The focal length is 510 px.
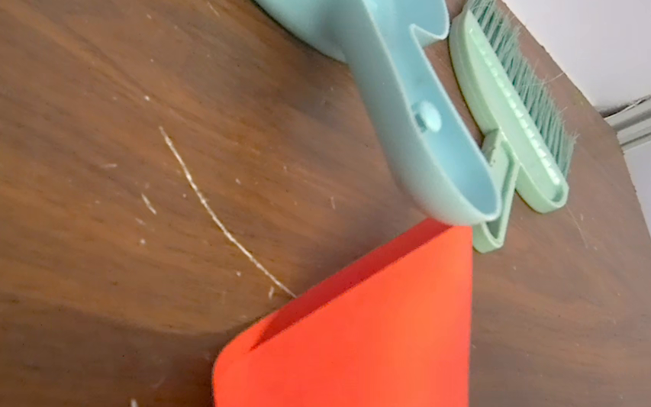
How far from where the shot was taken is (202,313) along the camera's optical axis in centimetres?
11.4

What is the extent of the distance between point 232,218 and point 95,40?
53 millimetres

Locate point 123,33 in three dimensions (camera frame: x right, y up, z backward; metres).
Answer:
(-0.051, 0.039, -0.125)

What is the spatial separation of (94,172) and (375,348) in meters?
0.085

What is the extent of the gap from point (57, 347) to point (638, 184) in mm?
670

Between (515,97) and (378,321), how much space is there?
0.228 m

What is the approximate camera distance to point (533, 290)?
0.291 m

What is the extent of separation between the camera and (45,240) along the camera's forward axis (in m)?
0.090

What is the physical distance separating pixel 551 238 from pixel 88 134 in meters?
0.306

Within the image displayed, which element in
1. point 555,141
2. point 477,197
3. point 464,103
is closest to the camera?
point 477,197

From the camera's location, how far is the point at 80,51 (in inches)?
4.41

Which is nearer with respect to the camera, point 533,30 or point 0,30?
point 0,30

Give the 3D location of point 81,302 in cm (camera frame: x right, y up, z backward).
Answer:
(-4.7, -1.8, -9.1)

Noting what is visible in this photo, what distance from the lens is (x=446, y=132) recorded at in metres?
0.157

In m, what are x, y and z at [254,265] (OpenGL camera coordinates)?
(-0.019, -0.016, -0.133)

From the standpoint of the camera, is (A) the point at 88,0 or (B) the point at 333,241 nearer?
(A) the point at 88,0

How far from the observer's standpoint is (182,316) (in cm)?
10.9

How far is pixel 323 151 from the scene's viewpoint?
178 mm

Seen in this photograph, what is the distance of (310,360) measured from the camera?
12.5 cm

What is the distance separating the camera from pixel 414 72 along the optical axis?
0.165 metres

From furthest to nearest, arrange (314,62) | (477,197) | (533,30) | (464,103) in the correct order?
(533,30), (464,103), (314,62), (477,197)

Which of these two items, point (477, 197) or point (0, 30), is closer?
point (0, 30)

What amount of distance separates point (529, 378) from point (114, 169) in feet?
0.689
